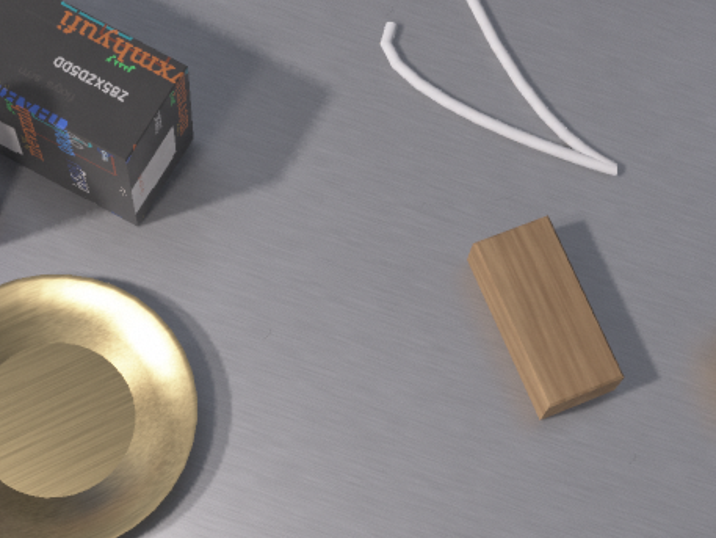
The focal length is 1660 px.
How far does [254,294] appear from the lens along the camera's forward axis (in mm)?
897

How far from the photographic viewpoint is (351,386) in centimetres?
88.4

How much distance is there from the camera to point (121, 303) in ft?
2.857

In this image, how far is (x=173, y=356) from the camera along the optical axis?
86.3 centimetres

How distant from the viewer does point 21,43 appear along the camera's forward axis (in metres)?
0.835

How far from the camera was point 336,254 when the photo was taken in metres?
0.907

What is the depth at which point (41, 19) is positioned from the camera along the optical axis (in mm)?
840

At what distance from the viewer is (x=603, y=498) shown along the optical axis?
87.2 centimetres
